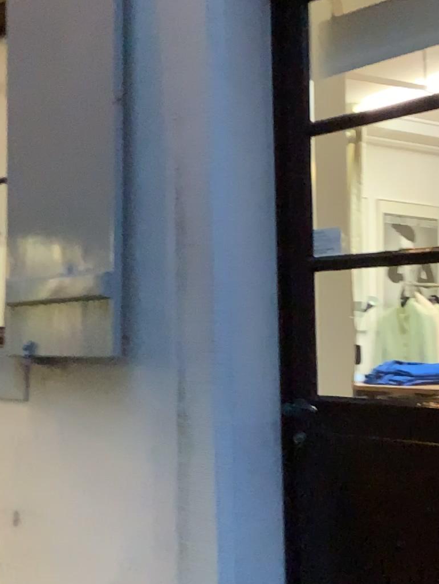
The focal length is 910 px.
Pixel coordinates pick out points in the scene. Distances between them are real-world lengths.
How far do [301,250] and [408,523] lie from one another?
0.74 m

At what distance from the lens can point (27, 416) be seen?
2955 mm

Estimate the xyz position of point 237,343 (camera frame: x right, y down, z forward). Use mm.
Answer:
(45, 131, 2319)

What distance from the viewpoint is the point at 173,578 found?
2.43 m

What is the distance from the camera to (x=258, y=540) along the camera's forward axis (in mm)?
2346

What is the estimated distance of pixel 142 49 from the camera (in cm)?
249

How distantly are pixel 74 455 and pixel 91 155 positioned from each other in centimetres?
90

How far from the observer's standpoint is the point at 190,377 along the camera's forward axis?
7.81 ft

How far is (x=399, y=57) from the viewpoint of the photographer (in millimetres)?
2265

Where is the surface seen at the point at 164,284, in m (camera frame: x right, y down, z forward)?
(-0.15, -0.02, 2.45)

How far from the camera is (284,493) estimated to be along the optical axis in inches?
96.0

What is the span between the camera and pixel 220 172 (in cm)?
234

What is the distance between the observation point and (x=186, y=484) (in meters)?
2.39

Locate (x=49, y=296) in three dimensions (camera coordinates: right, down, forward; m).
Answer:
(-0.51, 0.01, 2.73)
